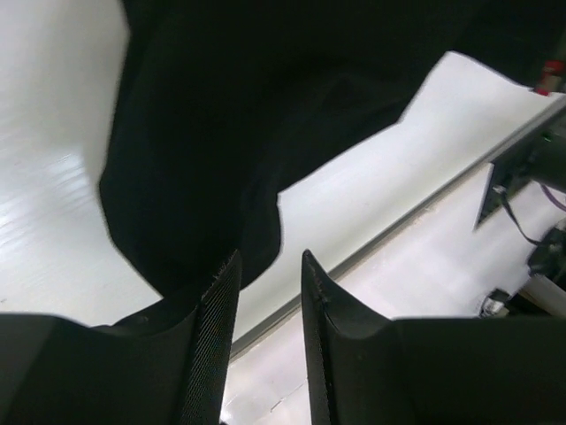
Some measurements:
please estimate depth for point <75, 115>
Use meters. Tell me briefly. Looks like 0.153 metres.
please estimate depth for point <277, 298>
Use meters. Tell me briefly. Looks like 0.312 metres.
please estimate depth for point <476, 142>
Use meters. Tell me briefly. Looks like 0.376 metres.
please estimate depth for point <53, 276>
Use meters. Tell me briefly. Looks like 0.184 metres.
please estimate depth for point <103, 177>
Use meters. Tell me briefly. Looks like 0.169 metres.
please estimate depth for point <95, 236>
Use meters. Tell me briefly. Looks like 0.187 metres.
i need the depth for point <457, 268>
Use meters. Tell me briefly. 0.537 metres from the camera.
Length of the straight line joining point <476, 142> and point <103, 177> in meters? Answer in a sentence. It's about 0.368 metres.
